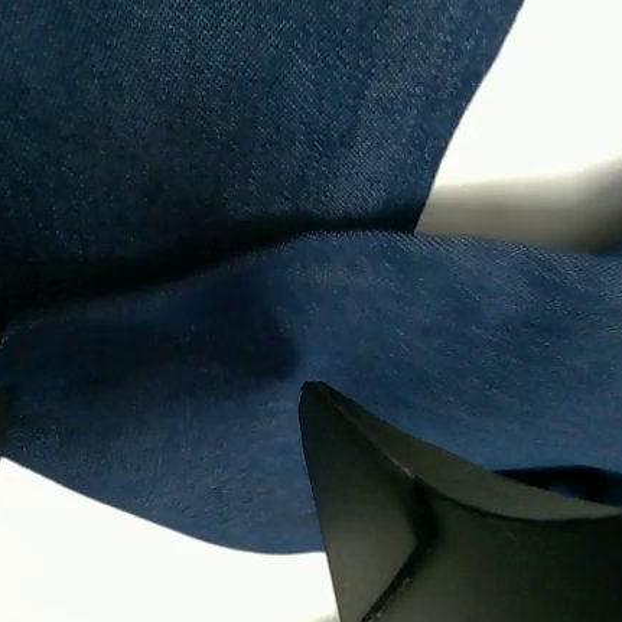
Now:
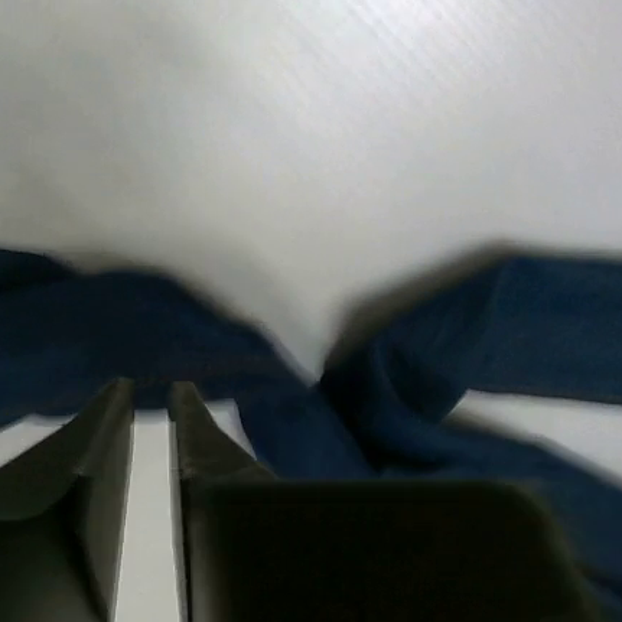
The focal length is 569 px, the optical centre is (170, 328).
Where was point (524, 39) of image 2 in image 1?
out of view
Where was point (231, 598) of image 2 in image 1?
on the gripper
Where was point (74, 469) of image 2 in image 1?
on the gripper
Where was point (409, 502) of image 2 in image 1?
on the gripper
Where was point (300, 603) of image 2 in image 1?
on the gripper
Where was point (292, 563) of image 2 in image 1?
on the gripper
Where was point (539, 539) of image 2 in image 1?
on the gripper
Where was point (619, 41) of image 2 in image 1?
out of view
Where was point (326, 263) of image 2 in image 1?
out of view
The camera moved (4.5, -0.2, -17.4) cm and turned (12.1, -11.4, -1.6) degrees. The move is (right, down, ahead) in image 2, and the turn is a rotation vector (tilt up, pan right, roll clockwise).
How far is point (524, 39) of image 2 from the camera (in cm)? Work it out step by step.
Match in image 1: out of view, so can't triangulate
Estimated depth ≈ 21.3 cm
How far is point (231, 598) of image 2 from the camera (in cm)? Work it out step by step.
Match in image 1: it moves with the camera, so can't triangulate
Estimated depth ≈ 3.4 cm
